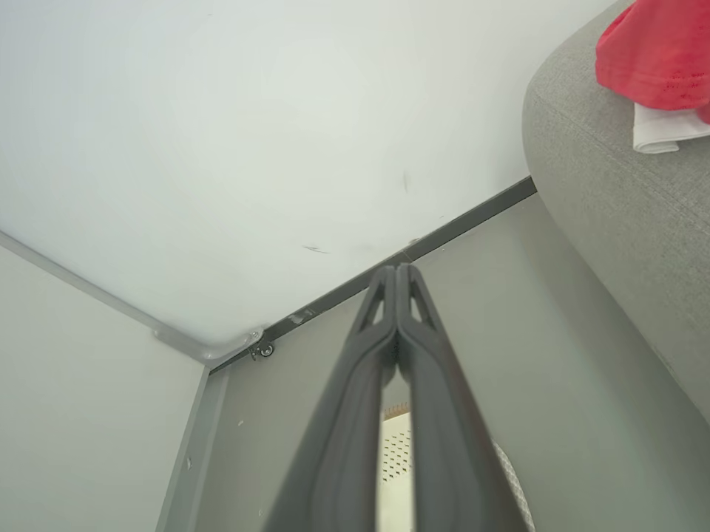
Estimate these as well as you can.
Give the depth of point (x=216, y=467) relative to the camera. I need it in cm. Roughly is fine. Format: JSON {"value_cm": 91}
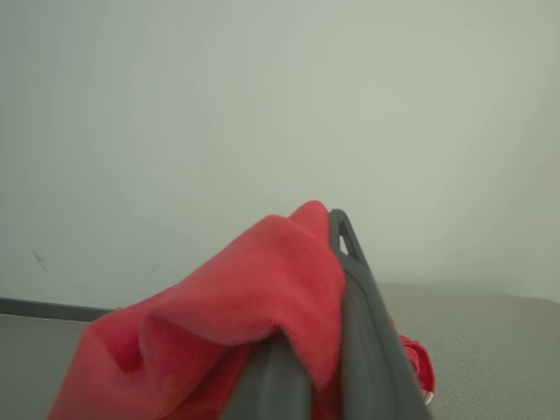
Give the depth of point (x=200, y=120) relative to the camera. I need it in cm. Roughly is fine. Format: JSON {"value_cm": 72}
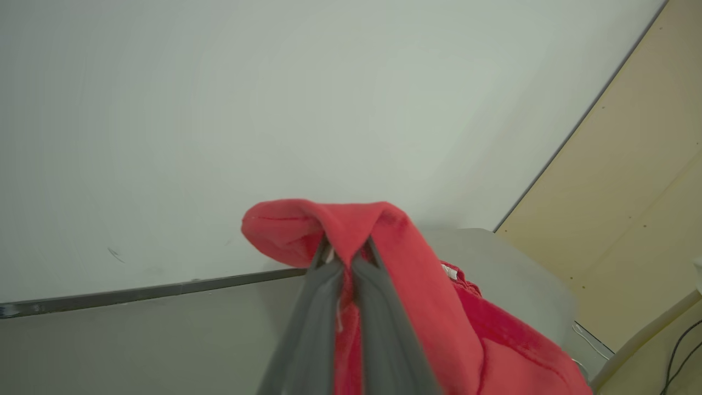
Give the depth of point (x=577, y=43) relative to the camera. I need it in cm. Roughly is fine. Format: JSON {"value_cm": 117}
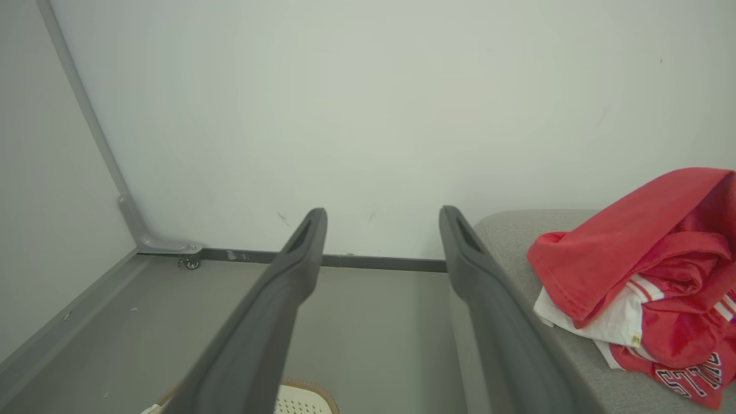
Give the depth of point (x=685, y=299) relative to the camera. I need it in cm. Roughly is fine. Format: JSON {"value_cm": 24}
